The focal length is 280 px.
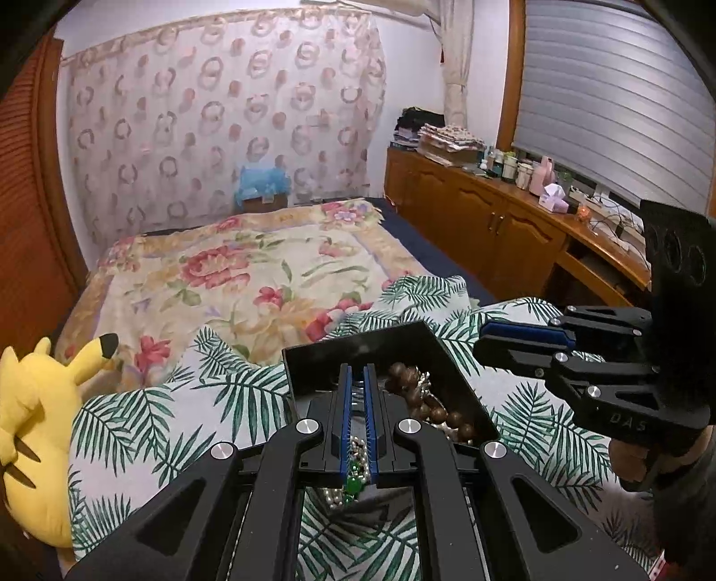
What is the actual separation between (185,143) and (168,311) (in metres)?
1.33

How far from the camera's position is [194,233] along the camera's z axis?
1063mm

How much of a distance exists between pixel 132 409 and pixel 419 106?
2387mm

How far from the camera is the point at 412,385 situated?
0.22m

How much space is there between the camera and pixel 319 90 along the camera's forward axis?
4.712 feet

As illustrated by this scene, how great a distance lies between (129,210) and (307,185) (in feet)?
4.38

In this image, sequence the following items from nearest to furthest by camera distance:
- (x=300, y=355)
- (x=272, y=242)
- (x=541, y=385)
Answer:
(x=300, y=355), (x=541, y=385), (x=272, y=242)

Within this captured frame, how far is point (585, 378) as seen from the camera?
0.09m

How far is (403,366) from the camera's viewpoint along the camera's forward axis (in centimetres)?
23.2

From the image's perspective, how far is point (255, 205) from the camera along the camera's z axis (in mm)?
1574

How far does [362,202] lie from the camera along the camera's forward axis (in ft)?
4.47

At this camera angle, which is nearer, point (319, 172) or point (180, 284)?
point (180, 284)

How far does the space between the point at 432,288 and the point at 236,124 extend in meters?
1.65

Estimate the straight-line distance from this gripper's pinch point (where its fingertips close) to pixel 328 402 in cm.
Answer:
3.6

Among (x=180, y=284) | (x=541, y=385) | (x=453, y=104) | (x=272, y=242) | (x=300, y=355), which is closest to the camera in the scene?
(x=300, y=355)

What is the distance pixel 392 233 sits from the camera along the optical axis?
1.17 metres

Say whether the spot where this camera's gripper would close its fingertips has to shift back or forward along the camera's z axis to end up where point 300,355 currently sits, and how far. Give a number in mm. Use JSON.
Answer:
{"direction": "forward", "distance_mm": 83}

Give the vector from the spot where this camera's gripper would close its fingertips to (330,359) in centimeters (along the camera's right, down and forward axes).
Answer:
(-2.2, 1.1, 9.6)

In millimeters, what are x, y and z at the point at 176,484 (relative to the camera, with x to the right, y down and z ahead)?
(-48, 47, 49)

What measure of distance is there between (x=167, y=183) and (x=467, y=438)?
2.02 metres

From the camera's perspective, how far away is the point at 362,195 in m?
2.04

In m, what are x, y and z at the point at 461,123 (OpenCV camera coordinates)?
(0.750, -1.322, 1.586)

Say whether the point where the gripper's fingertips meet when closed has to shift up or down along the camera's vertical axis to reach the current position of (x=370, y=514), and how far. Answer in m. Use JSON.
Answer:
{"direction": "down", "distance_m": 0.122}

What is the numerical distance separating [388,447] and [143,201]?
2078 millimetres

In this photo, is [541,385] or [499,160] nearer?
[541,385]

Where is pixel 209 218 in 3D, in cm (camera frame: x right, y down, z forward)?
(-104.8, -60.6, 167.9)
